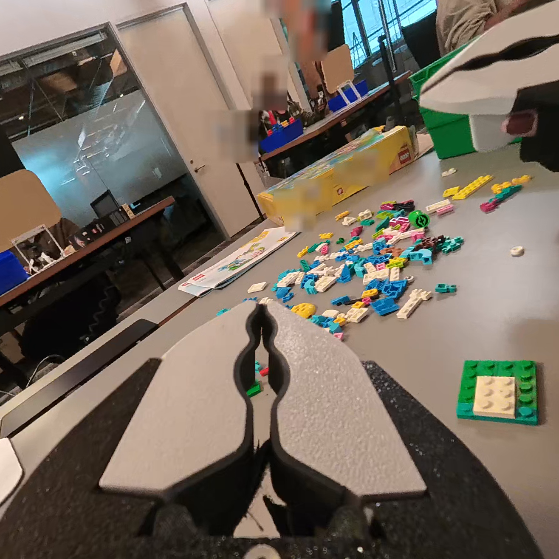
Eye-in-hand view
Not the pixel distance, the real one: how far is the green bin at (447, 129) from the surface at (522, 457)? Give it in mm.
533 mm
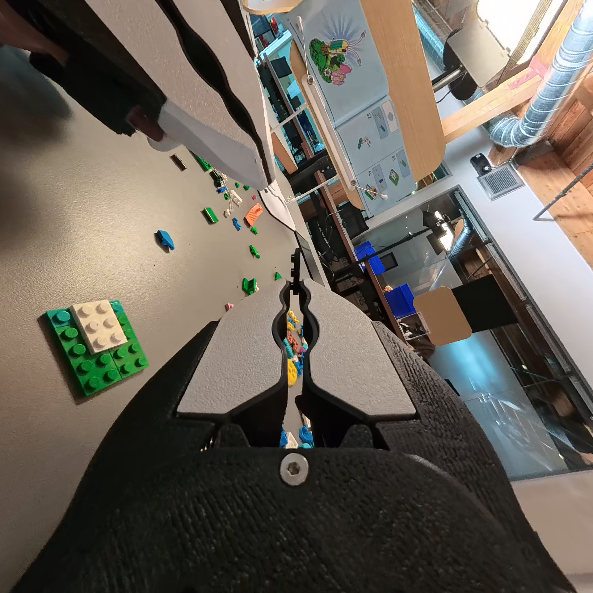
Not the pixel distance, the real one: how far is the open instruction booklet at (362, 106) from the surface at (103, 390)? Give it in mm.
589 mm
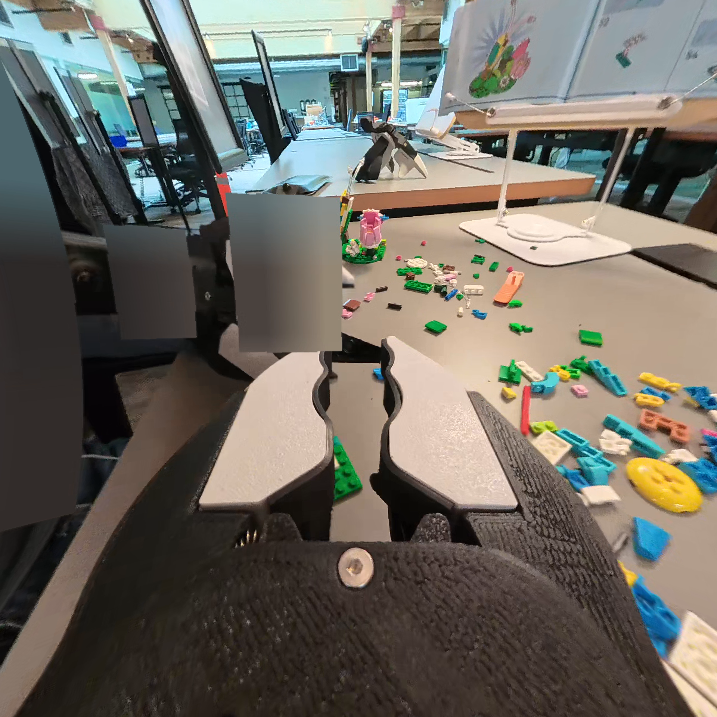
Not the pixel distance, the real one: how far is the green baseplate at (345, 477) from the pink flower build at (368, 236)? Give it in mm.
324 mm
